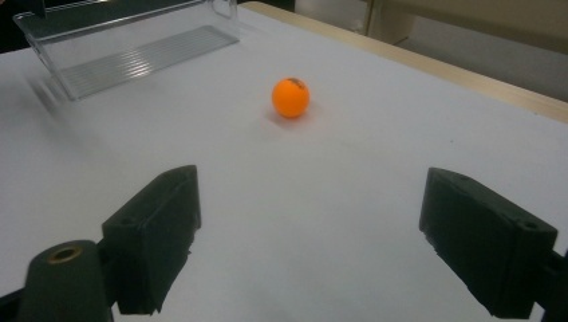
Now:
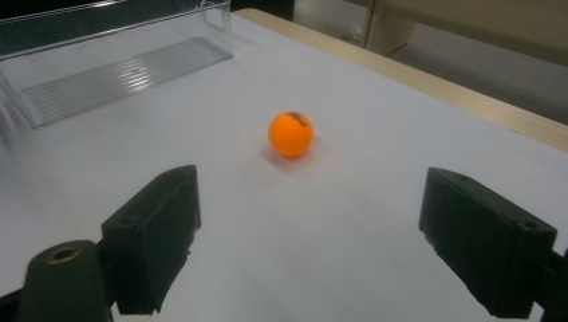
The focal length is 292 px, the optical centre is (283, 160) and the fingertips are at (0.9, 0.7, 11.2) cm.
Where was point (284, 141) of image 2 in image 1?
[285, 103]
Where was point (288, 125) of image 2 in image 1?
[288, 88]
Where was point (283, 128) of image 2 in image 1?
[283, 91]
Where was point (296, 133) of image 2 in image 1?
[295, 95]
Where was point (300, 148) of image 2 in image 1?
[299, 109]
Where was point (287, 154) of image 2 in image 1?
[287, 115]
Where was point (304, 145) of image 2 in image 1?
[302, 106]
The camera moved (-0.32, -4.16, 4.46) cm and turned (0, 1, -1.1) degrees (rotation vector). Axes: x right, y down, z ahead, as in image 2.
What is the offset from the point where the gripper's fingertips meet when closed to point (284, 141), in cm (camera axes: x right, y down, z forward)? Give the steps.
In image 1: (285, 103)
Lens distortion: small
Without the rotation = (285, 103) rotated by (0, -1, 1.1) degrees = (281, 103)
Parallax in y = 103 - 141 = -38 px
Pixels from centre = 103 - 160 = -57 px
Depth = (focal length * move down - pixels from centre * move ahead) / parallax = (292 * (-4.16) - (-57) * 4.46) / (-38) = (-1214.72 - (-254.22)) / (-38) = -960.5 / (-38) = 25.3 cm
Right of the camera = (x - centre x) * depth / focal length = (284 - 283) * 25.3 / 292 = 0.1 cm
Down from the camera = (y - centre y) * depth / focal length = (141 - 160) * 25.3 / 292 = -1.6 cm
Offset = (right, down, depth) - fingertips = (0.1, -1.6, 25.3) - (0.9, 0.7, 11.2) = (-0.8, -2.3, 14.1) cm
Between the fingers? no
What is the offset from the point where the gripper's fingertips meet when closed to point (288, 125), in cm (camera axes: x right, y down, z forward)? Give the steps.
In image 1: (288, 88)
Lens distortion: small
Without the rotation = (288, 88) rotated by (0, -1, 1.1) degrees = (284, 88)
Parallax in y = 88 - 125 = -37 px
Pixels from centre = 88 - 160 = -72 px
Depth = (focal length * move down - pixels from centre * move ahead) / parallax = (292 * (-4.16) - (-72) * 4.46) / (-37) = (-1214.72 - (-321.12)) / (-37) = -893.6 / (-37) = 24.2 cm
Right of the camera = (x - centre x) * depth / focal length = (288 - 283) * 24.2 / 292 = 0.4 cm
Down from the camera = (y - centre y) * depth / focal length = (125 - 160) * 24.2 / 292 = -2.9 cm
Offset = (right, down, depth) - fingertips = (0.4, -2.9, 24.2) - (0.9, 0.7, 11.2) = (-0.5, -3.6, 13.0) cm
Between the fingers? no
